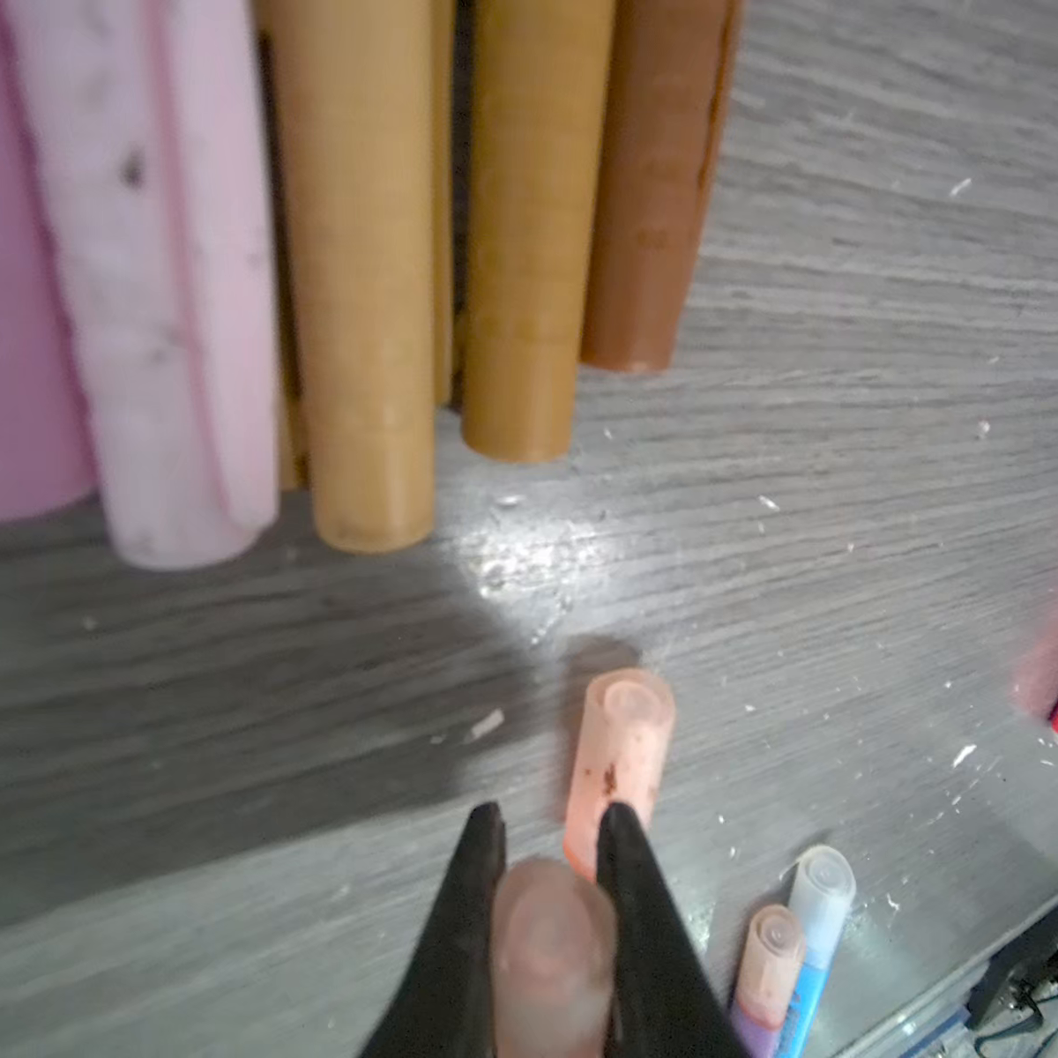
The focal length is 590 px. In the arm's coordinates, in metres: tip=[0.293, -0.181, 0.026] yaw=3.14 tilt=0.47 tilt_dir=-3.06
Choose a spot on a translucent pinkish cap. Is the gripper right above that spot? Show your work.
Translucent pinkish cap: pixel (550, 943)
Spot straight below the gripper: (509, 784)
Error right in the image ≈ -0.009 m (measured parallel to the ground, though from here the point appears right of the landing spot)
Error up in the image ≈ 0.013 m (measured parallel to the ground, though from here the point appears below the landing spot)
Image right, in the arm's axes = (cos(yaw), sin(yaw)) = (cos(3.14), sin(3.14)) = (-1.000, 0.002)
Image up, in the arm's axes = (-sin(yaw), cos(yaw)) = (-0.002, -1.000)
Move = error right × image right + error up × image up = -0.009 × (-1.000, 0.002) + 0.013 × (-0.002, -1.000) = (0.009, -0.013) m
New position = tip + move = (0.293, -0.181) + (0.009, -0.013) = (0.302, -0.194) m
Length of the move = √(0.009² + (-0.013)²) = 0.016 m
Lined up (within 0.02 m)? 0.016 < 0.02, so yes
